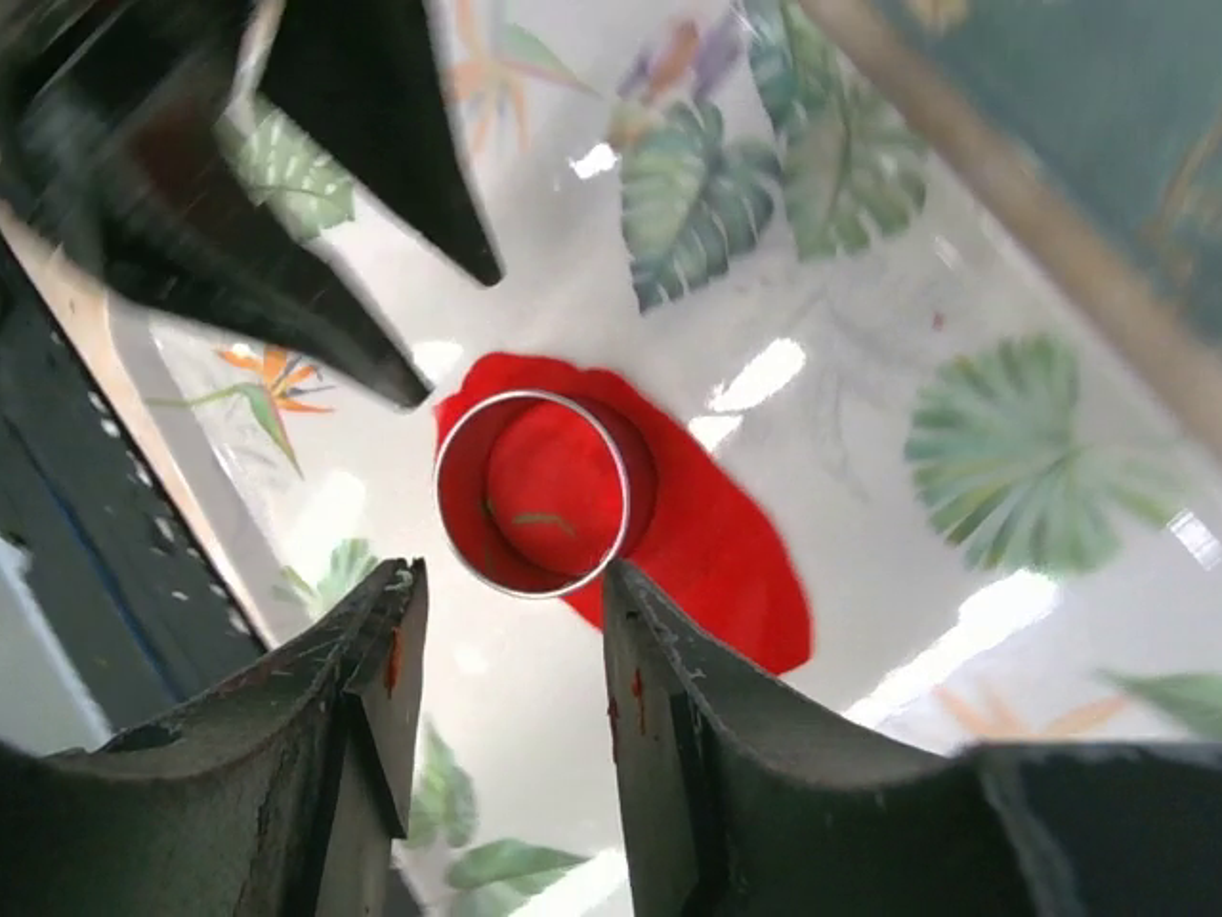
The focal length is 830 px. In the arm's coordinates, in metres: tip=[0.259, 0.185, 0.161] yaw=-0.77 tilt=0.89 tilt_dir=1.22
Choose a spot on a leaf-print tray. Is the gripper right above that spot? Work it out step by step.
Leaf-print tray: at (1062, 593)
Spot straight below the gripper: (715, 494)
Offset right in the picture ≈ 0.104 m
Offset up in the picture ≈ -0.024 m
Picture right, in the arm's axes = (cos(yaw), sin(yaw)) = (cos(-0.77), sin(-0.77)) = (0.718, -0.696)
Picture up, in the arm's axes = (-sin(yaw), cos(yaw)) = (0.696, 0.718)
Move = offset right × picture right + offset up × picture up = 0.104 × (0.718, -0.696) + (-0.024) × (0.696, 0.718) = (0.058, -0.090) m
Target = tip + move = (0.259, 0.185) + (0.058, -0.090) = (0.317, 0.095) m
Length of the move = √(0.058² + (-0.090)²) = 0.107 m
Lined up (within 0.02 m)? 0.107 ≥ 0.02, so no
